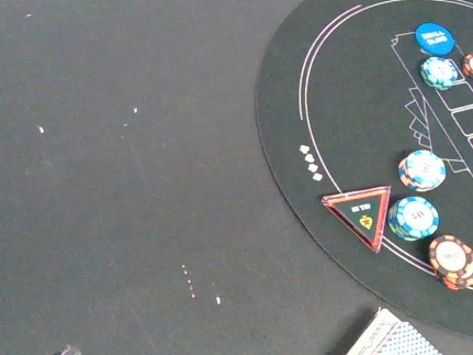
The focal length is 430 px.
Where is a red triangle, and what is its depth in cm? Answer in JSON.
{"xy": [361, 209], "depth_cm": 40.1}
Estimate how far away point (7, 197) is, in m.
0.361
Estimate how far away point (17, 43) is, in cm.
42.7
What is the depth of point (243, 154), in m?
0.414
